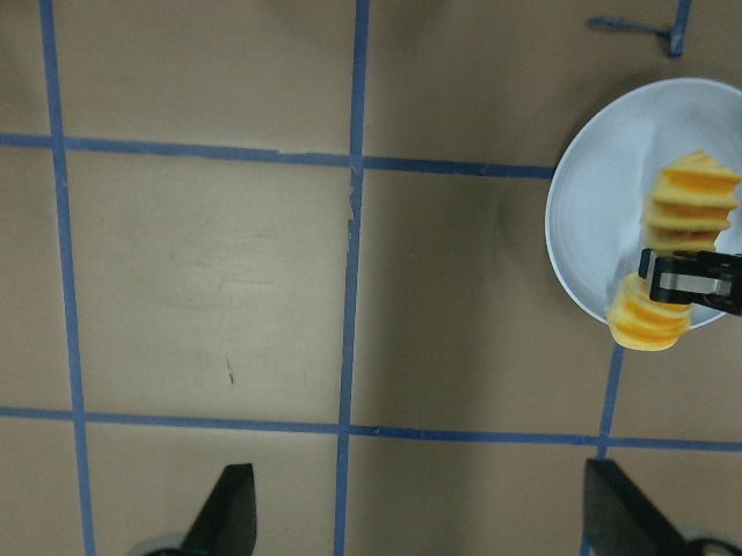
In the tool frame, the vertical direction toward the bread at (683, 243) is up.
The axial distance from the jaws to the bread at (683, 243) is 23cm.
